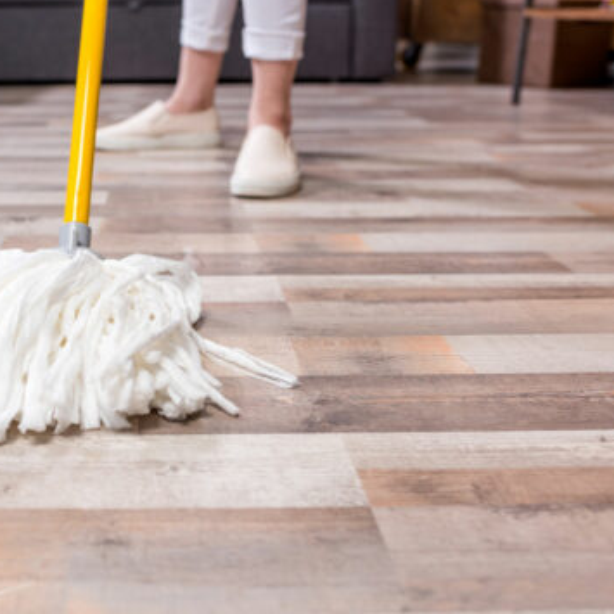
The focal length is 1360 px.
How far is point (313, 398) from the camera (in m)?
1.476
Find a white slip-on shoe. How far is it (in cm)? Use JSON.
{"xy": [161, 130], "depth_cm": 244.8}
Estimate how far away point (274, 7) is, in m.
2.087
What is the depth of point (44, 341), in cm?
143.4
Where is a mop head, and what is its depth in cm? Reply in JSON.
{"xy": [16, 348], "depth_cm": 142.6}
